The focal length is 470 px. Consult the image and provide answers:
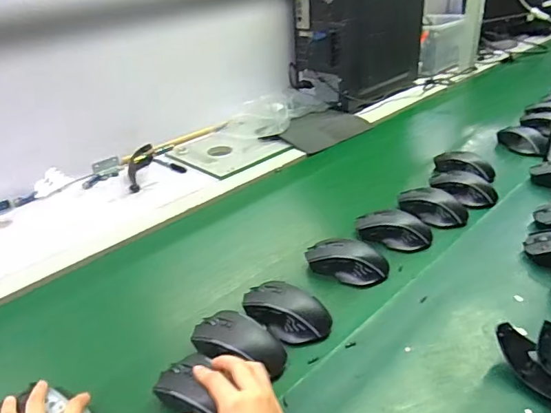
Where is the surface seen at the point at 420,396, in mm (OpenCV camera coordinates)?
(149, 195, 483)

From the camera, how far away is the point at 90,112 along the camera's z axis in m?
0.974

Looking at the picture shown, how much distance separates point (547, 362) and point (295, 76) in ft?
3.119

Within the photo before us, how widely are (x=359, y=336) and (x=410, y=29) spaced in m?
1.003

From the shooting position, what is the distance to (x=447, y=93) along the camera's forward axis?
4.488ft

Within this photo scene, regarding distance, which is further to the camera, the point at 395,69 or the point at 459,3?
the point at 459,3

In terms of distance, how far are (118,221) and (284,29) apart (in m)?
0.670

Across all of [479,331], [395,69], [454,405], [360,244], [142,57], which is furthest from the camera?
[395,69]

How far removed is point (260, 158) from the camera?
1012mm

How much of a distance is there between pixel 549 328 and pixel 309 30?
909 millimetres

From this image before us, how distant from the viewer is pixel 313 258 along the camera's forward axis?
68.2 centimetres

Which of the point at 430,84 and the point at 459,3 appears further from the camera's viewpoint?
the point at 459,3

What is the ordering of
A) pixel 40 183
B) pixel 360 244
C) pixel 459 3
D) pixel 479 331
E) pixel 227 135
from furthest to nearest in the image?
pixel 459 3
pixel 227 135
pixel 40 183
pixel 360 244
pixel 479 331

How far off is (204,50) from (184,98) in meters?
0.121

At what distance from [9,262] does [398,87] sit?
1.096 meters

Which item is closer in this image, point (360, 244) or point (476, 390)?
point (476, 390)

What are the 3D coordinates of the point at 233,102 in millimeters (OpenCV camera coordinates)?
(-106, -262, 1187)

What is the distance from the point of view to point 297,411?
477 mm

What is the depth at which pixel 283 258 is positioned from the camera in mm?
700

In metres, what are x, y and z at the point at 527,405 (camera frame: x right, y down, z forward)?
(0.250, 0.197, 0.465)

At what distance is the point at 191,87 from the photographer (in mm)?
1108

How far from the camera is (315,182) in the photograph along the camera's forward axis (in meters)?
0.998

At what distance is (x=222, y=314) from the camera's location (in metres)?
0.568
